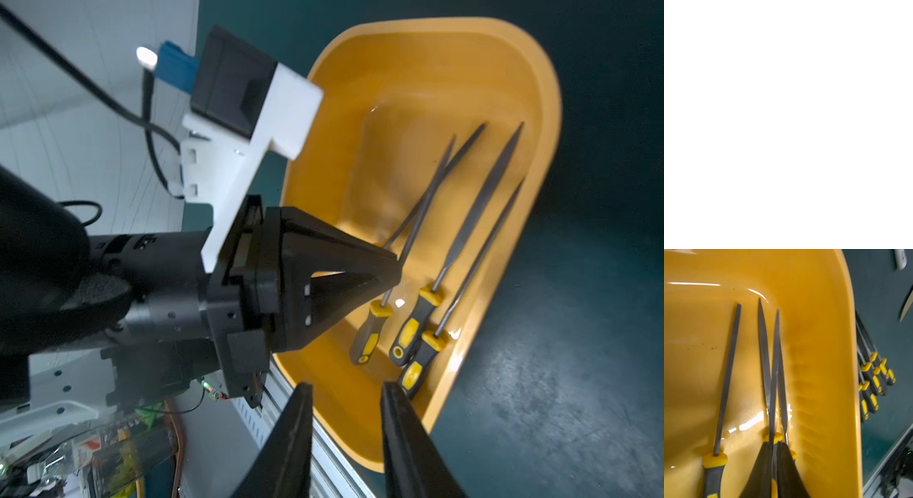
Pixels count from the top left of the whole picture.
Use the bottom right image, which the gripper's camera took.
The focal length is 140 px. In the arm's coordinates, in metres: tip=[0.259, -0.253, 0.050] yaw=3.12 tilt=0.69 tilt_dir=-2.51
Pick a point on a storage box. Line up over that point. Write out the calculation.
Storage box: at (827, 358)
Where the gripper would land: (754, 430)
Offset right in the picture ≈ 0.038 m
Offset up in the picture ≈ 0.059 m
Picture right, in the arm's axes = (cos(yaw), sin(yaw)) = (cos(3.12), sin(3.12)) = (-1.000, 0.022)
Picture up, in the arm's axes = (-sin(yaw), cos(yaw)) = (-0.022, -1.000)
Move = offset right × picture right + offset up × picture up = 0.038 × (-1.000, 0.022) + 0.059 × (-0.022, -1.000) = (-0.039, -0.058) m
Target = tip + move = (0.259, -0.253) + (-0.039, -0.058) = (0.220, -0.311) m
Distance to move = √((-0.039)² + (-0.058)²) = 0.070 m
Already lined up (within 0.02 m)? 0.070 ≥ 0.02, so no
